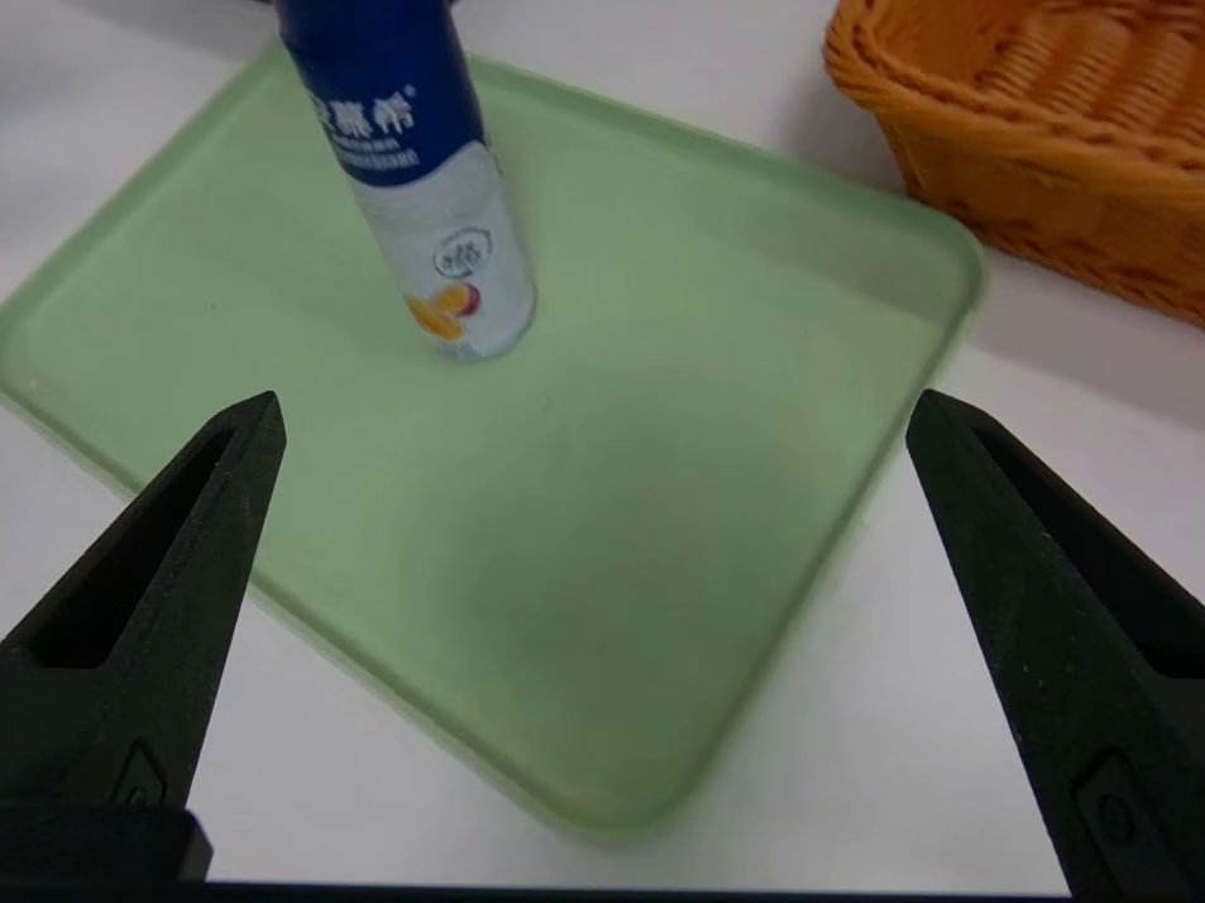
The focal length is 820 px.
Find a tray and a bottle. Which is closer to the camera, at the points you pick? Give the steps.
Tray: pixel (563, 512), depth ~ 30.2 cm
Bottle: pixel (372, 41), depth ~ 21.1 cm
Comparison: 21.1 < 30.2
Answer: bottle
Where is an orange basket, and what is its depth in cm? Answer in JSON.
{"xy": [1052, 129], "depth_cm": 23.8}
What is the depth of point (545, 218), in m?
0.368
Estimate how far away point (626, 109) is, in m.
0.377
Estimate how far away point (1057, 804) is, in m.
0.081
